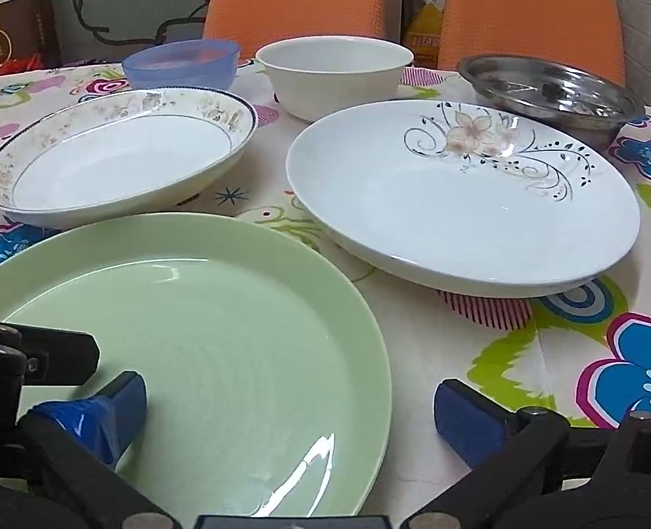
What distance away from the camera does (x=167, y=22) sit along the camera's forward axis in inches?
56.18

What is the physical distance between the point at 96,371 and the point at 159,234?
74 millimetres

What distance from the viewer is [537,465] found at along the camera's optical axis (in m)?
0.073

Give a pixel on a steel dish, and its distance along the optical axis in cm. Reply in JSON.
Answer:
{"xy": [552, 98], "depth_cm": 34.9}

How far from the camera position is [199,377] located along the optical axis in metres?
0.170

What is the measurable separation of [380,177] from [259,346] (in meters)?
0.142

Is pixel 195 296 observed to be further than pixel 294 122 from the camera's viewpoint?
No

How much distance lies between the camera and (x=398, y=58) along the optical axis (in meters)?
0.353

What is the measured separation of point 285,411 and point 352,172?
0.514 feet

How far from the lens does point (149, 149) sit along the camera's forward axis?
30.9cm

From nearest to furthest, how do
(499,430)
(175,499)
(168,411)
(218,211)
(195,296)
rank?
1. (499,430)
2. (175,499)
3. (168,411)
4. (195,296)
5. (218,211)

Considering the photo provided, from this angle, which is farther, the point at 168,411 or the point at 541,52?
the point at 541,52

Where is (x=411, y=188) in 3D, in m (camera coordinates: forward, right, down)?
(0.277, 0.049, -0.043)

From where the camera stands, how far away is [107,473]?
2.58 inches

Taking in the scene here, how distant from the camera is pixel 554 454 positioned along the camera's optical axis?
8.0 centimetres

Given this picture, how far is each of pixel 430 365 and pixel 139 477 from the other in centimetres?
10.9

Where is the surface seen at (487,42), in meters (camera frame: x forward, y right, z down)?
(0.811, 0.305, -0.408)

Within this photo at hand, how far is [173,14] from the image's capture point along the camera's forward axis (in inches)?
55.34
